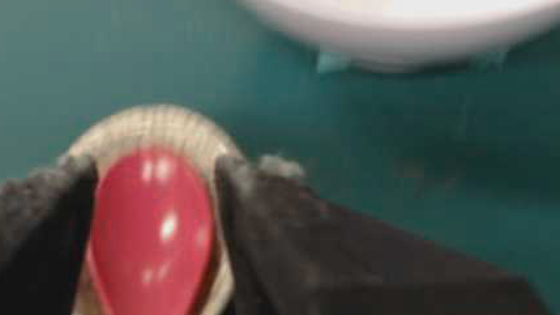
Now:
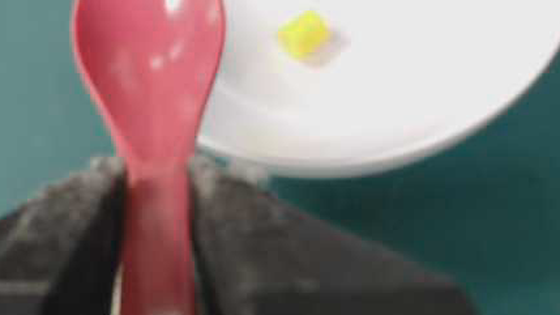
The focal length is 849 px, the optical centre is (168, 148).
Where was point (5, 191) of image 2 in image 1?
[60, 90]
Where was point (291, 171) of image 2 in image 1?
[369, 41]
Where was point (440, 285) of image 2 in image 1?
on the gripper
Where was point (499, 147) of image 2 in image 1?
out of view
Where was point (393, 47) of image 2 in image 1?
out of view
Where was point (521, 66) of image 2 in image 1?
out of view
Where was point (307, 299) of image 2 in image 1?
on the gripper
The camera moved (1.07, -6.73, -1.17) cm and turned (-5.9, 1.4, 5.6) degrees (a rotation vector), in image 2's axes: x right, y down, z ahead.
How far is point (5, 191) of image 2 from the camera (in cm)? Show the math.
Same point in image 1: (60, 90)
Lens distortion: small
Without the rotation = (60, 90) rotated by (5.9, -1.4, -5.6) degrees = (28, 13)
Shift in y = 13 − 191 = -178 px
Pixels from centre = 13 − 148 = -135 px
Depth = (focal length × move down − pixels from centre × move ahead) / shift = (849 × (-6.73) − (-135) × (-1.17)) / (-178) = (-5713.77 − 157.95) / (-178) = -5871.72 / (-178) = 33.0 cm
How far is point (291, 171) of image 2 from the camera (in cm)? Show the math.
Same point in image 1: (369, 41)
Lens distortion: small
Without the rotation = (369, 41) rotated by (5.9, -1.4, -5.6) degrees = (335, -67)
Shift in y = -67 − 171 = -238 px
Pixels from centre = -67 − 148 = -215 px
Depth = (focal length × move down − pixels from centre × move ahead) / shift = (849 × (-6.73) − (-215) × (-1.17)) / (-238) = (-5713.77 − 251.55) / (-238) = -5965.32 / (-238) = 25.1 cm
